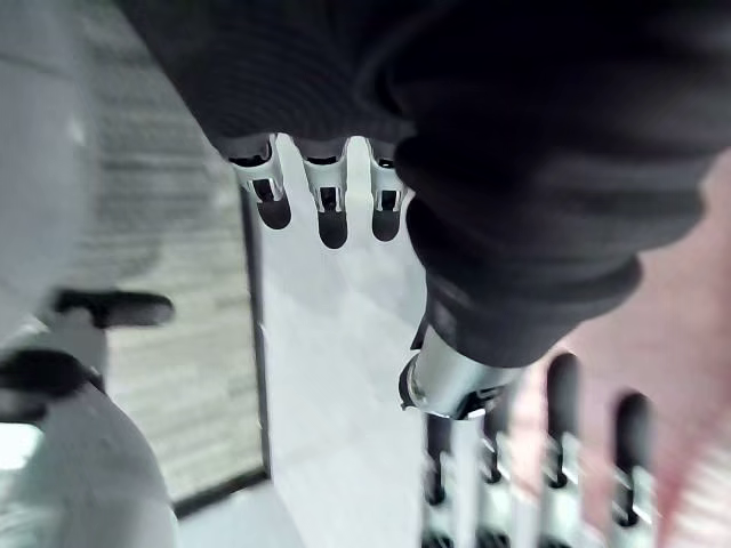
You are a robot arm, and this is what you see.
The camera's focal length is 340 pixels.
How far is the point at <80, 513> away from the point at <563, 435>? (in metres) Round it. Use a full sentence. From the point at <80, 513> to the point at <563, 435> it is 0.31 m.
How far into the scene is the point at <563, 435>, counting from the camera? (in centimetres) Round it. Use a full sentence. The range from the camera to the point at <563, 435> is 14 cm.
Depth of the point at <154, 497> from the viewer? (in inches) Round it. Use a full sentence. Along the camera's viewing axis, the point at <154, 497> is 11 in out.
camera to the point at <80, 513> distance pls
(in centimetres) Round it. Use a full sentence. Looking through the camera, the point at <80, 513> is about 23 cm away.
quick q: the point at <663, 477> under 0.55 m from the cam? yes
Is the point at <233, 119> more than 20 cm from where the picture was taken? no
